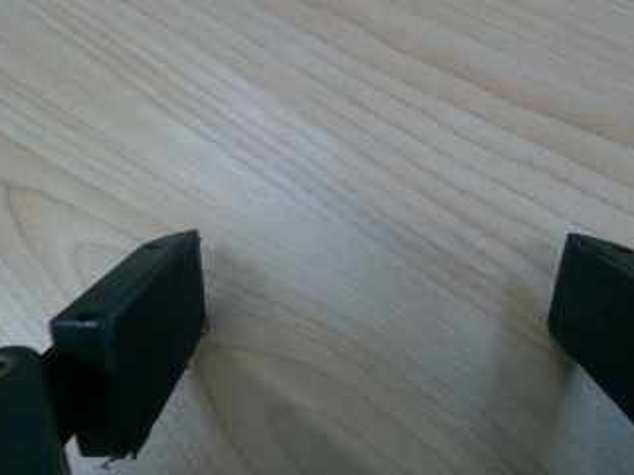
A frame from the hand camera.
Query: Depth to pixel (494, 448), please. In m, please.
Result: 0.088m
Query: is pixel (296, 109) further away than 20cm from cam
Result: no
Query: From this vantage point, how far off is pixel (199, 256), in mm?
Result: 90mm
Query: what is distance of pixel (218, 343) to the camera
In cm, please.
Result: 10.1cm
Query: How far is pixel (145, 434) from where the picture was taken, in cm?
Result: 7.0cm
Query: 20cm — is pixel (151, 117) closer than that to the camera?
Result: yes
